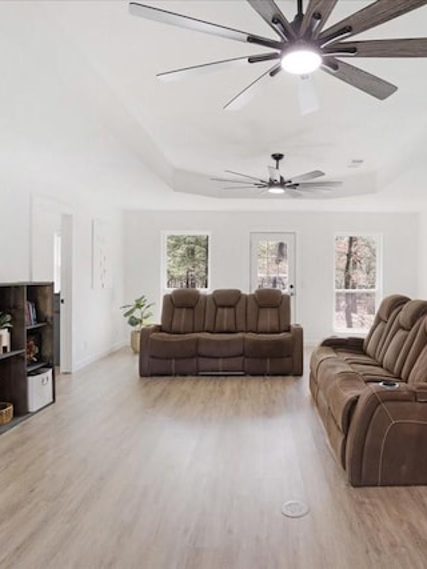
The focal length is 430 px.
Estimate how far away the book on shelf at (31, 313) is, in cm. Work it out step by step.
Endpoints: (30, 301), (31, 325)
Actual size ≈ 24.2 cm
Size in pixels = √((31 − 30)² + (325 − 301)²) = 24 px
Depth = focal length × actual size ÷ size in pixels = 430 × 24.2 ÷ 24 = 433.6 cm
